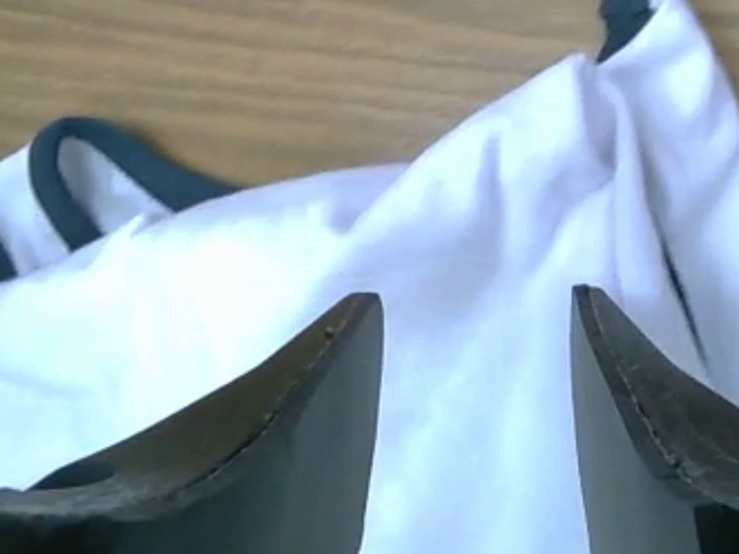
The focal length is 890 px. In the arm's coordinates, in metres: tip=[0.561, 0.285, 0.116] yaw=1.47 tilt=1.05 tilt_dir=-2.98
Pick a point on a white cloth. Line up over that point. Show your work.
White cloth: at (606, 177)
Where the gripper would land: (614, 307)
Offset right in the image ≈ 0.007 m
Offset up in the image ≈ 0.029 m
Image right, in the arm's axes = (cos(yaw), sin(yaw)) = (cos(1.47), sin(1.47)) = (0.101, 0.995)
Image up, in the arm's axes = (-sin(yaw), cos(yaw)) = (-0.995, 0.101)
Move = offset right × image right + offset up × image up = 0.007 × (0.101, 0.995) + 0.029 × (-0.995, 0.101) = (-0.028, 0.010) m
Target = tip + move = (0.561, 0.285) + (-0.028, 0.010) = (0.533, 0.295) m
Distance to move = √((-0.028)² + 0.010²) = 0.030 m
Lined up to begin with (within 0.02 m)? 0.030 ≥ 0.02, so no
